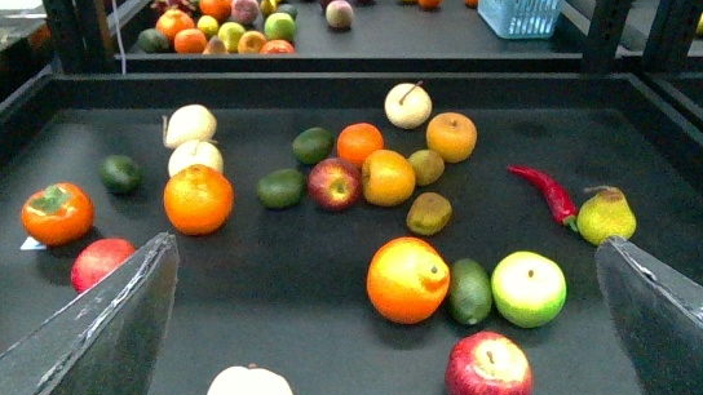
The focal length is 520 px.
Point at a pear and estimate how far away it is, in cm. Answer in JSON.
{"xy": [606, 214], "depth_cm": 66.6}
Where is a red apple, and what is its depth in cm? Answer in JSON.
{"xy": [487, 377], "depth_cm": 46.9}
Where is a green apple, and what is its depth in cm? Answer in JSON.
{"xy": [529, 289], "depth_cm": 56.1}
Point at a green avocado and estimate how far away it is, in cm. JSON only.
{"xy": [468, 292], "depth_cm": 58.0}
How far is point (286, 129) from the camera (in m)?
0.963
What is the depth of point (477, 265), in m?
0.618
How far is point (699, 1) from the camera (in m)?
0.963
